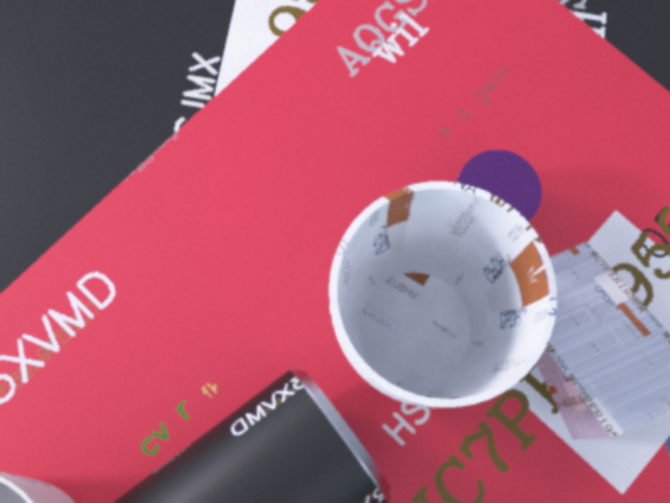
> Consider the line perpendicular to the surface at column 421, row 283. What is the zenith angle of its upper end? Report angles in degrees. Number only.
0
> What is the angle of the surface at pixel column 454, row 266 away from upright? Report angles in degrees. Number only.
13
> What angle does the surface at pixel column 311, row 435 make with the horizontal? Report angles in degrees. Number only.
10
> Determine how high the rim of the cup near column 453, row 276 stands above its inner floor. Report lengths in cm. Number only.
10
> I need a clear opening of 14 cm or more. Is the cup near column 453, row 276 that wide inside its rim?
no
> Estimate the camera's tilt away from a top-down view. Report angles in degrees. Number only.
13
